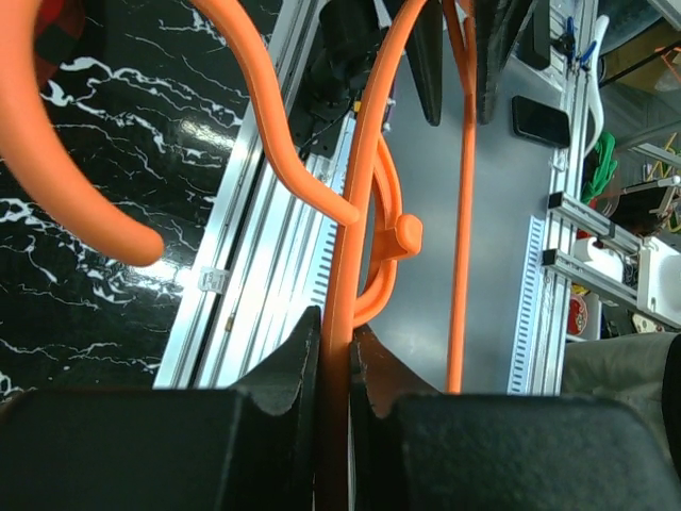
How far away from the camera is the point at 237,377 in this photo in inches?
18.54

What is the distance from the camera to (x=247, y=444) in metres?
0.044

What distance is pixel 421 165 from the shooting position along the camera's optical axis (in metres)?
0.627

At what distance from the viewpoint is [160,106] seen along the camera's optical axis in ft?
1.532

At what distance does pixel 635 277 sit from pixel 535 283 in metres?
0.274

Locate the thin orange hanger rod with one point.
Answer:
(366,159)

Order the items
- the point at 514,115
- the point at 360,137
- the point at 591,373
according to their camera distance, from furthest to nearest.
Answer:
the point at 591,373
the point at 514,115
the point at 360,137

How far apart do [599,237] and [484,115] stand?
725 mm

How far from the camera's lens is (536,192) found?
74.4 centimetres

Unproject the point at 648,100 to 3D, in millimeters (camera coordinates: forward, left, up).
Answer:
(2706, -2022, 1048)

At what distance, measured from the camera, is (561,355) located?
2.380ft

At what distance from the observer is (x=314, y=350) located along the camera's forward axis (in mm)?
104

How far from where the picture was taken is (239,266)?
1.601 feet

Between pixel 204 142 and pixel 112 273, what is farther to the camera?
pixel 204 142

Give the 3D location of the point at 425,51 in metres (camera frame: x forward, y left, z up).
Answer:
(0.199, -0.040, 0.100)

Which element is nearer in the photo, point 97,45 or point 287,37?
point 97,45

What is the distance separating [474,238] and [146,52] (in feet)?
1.690

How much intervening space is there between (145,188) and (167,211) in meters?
0.033
